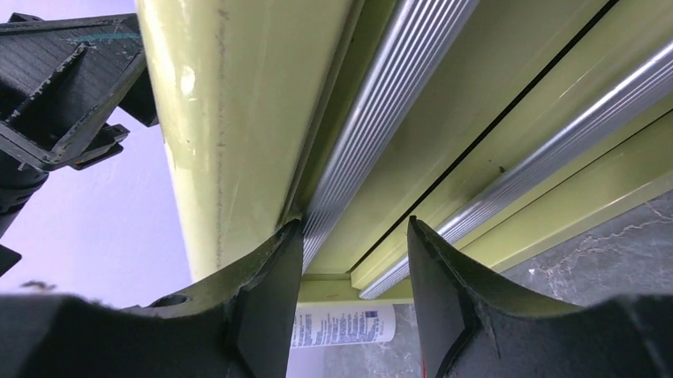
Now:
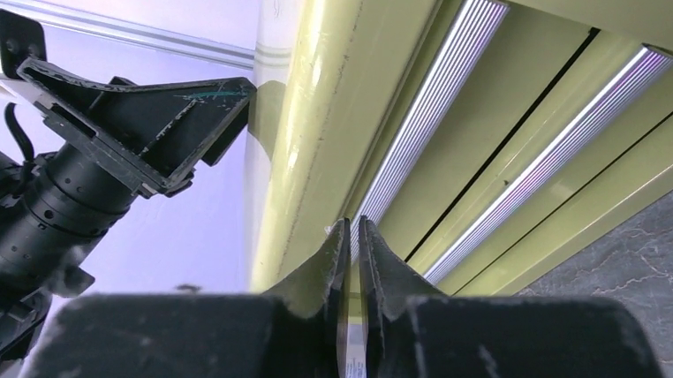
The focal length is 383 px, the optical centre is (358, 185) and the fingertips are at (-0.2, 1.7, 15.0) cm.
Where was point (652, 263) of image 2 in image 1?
[655, 207]
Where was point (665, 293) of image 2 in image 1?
[670, 241]
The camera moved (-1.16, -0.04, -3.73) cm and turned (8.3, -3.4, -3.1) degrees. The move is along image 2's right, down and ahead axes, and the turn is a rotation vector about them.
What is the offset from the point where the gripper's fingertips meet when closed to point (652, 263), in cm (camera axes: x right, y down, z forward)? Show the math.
Same point in image 1: (655, 207)
Lens distortion: small
With the camera's turn undone = (655, 207) rotated by (-8.3, 3.4, 3.1) degrees = (697, 284)
Parallax in x = 697 - 652 = 45 px
Pixels from centre = 697 - 358 = 339 px
Depth = (focal length * move right - pixels from centre * move ahead) / parallax = (383 * (-1.16) - 339 * (-3.73)) / 45 = (-444.28 - (-1264.47)) / 45 = 820.19 / 45 = 18.2 cm
Right of the camera ~ 14.2 cm
Down from the camera ~ 3.8 cm
From the fingertips = (right, down, depth) - fingertips = (14.2, 3.8, 18.2) - (-0.2, 1.7, 15.0) = (14.4, 2.1, 3.2) cm
Is that point where the fingertips would close? no
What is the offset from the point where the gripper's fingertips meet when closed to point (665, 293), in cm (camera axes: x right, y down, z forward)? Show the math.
Same point in image 1: (670, 241)
Lens distortion: small
With the camera's turn undone = (670, 241) rotated by (-8.3, 3.4, 3.1) degrees = (717, 323)
Parallax in x = 717 - 665 = 52 px
Pixels from centre = 717 - 358 = 359 px
Depth = (focal length * move right - pixels from centre * move ahead) / parallax = (383 * (-1.16) - 359 * (-3.73)) / 52 = (-444.28 - (-1339.07)) / 52 = 894.79 / 52 = 17.2 cm
Right of the camera ~ 14.0 cm
Down from the camera ~ 4.9 cm
From the fingertips = (right, down, depth) - fingertips = (14.0, 4.9, 17.2) - (-0.2, 1.7, 15.0) = (14.2, 3.2, 2.2) cm
Is that point where the fingertips would close? no
